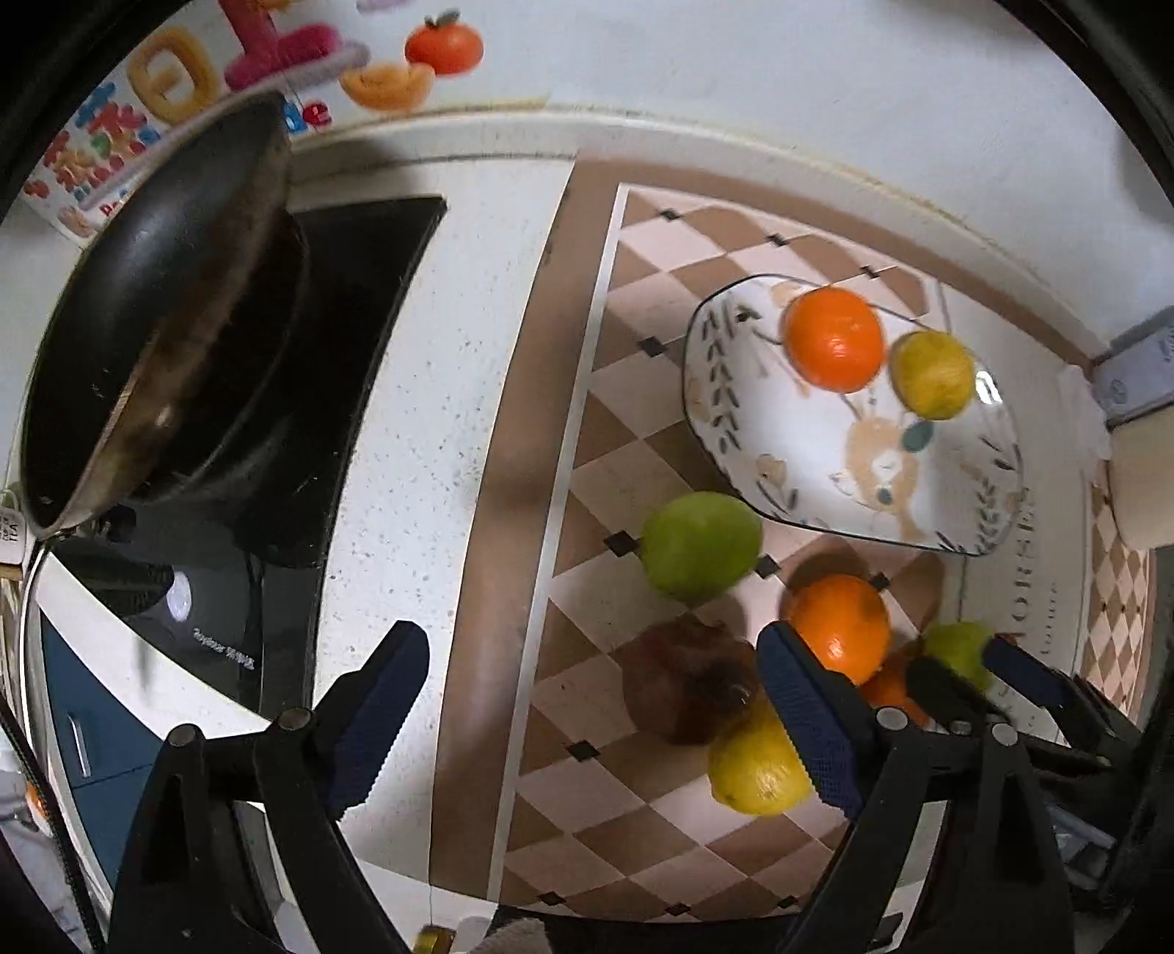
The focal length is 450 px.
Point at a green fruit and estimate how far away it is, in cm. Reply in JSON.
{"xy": [701, 543], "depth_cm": 19.3}
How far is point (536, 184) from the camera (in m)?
0.284
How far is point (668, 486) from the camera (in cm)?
24.5
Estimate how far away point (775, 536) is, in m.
0.240
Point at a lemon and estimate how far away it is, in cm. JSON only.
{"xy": [760, 770], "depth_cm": 16.9}
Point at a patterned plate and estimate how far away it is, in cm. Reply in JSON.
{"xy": [748, 412], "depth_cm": 24.3}
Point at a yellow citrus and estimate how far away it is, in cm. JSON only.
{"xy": [932, 373], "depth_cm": 20.2}
